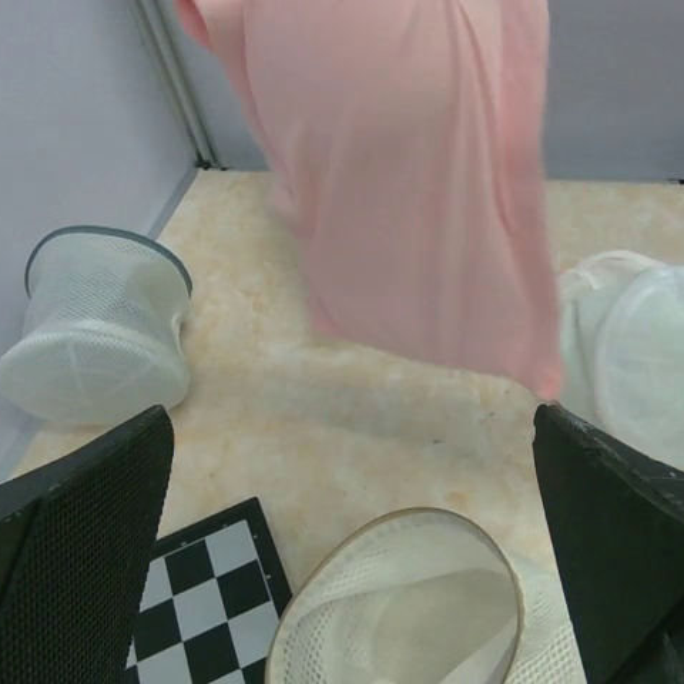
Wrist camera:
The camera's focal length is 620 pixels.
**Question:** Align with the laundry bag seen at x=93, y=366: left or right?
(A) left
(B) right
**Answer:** A

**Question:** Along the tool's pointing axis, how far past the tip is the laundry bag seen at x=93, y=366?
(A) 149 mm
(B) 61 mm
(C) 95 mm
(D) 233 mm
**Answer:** D

